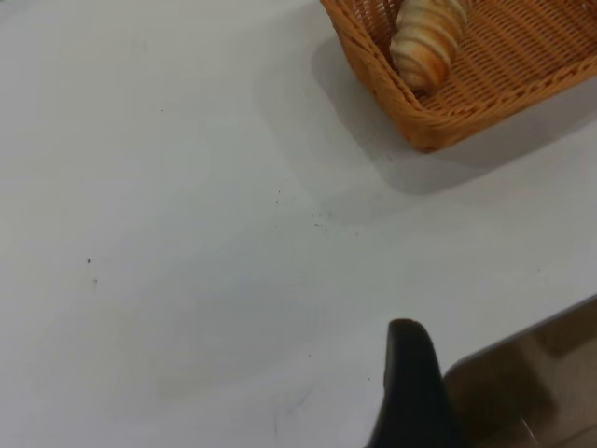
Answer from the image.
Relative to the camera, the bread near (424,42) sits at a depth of 18.9 in.
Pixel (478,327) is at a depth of 17.1 in.
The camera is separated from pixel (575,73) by 16.7 in.
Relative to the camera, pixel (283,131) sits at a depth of 20.9 in.
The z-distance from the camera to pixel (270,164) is 20.3 in.
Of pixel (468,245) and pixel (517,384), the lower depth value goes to pixel (468,245).
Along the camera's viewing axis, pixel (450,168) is 19.7 in out.
